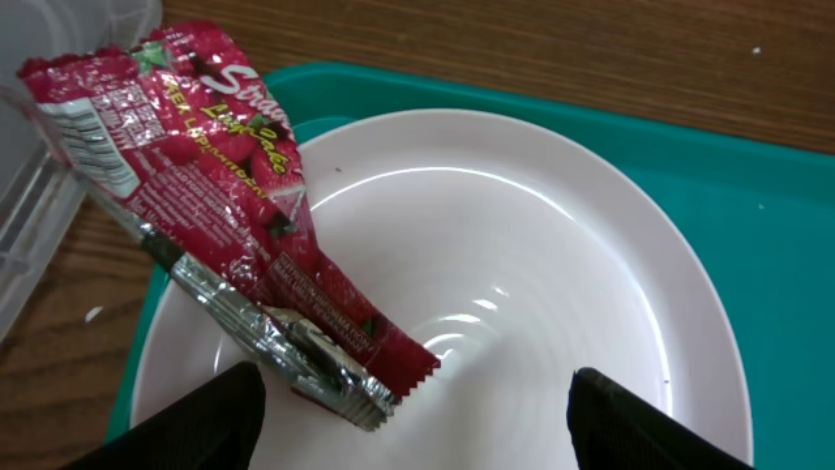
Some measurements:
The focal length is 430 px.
> With the white plate at (x=491, y=233) held still, would the gripper need to move right to line up with it? Answer yes or no.
Yes.
> So in this shot, is the white plate at (x=491, y=233) right or left of the teal tray at (x=744, y=193)?
Left.
